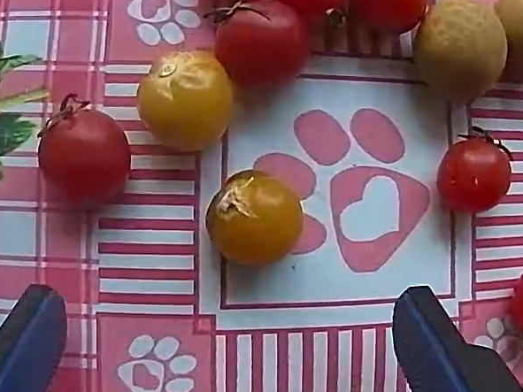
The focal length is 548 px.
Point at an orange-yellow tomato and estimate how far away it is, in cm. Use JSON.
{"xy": [253, 217], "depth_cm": 12.2}
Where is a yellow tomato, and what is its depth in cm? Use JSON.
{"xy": [185, 100], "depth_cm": 12.4}
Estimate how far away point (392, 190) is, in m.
0.15
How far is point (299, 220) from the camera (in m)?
0.13
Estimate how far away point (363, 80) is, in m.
0.15
